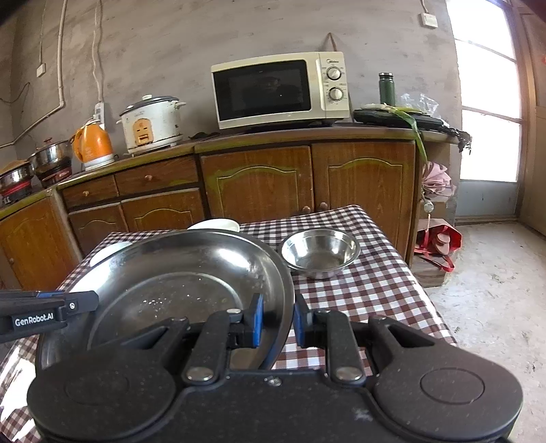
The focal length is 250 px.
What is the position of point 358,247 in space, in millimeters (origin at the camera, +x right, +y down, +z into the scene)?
(171, 18, 495)

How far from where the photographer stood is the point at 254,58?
0.699 meters

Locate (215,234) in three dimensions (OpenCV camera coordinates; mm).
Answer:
(-47, -4, 204)

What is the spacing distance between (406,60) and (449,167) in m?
0.663

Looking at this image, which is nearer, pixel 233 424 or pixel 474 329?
pixel 233 424

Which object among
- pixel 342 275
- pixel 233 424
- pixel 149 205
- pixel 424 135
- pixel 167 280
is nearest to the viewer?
pixel 233 424

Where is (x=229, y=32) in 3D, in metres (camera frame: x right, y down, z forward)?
(-0.225, -1.049, 0.956)

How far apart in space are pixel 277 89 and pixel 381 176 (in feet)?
1.500

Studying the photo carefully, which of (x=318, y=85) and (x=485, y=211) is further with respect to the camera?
(x=485, y=211)

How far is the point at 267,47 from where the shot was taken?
0.994m

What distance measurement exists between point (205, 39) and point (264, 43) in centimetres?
31.5

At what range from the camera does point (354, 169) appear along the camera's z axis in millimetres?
788

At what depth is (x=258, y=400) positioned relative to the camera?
48 mm

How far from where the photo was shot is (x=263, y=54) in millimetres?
1011

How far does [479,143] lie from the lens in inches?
49.21

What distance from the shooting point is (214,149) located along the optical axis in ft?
2.575

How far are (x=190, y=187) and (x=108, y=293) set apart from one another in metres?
0.742

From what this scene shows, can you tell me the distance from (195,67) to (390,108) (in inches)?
38.35

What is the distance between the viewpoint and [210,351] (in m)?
0.065

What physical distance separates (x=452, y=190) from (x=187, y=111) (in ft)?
4.466

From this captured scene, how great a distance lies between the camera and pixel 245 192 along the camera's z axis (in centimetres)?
85.1

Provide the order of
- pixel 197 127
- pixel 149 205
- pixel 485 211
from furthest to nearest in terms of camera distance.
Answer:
pixel 485 211, pixel 197 127, pixel 149 205
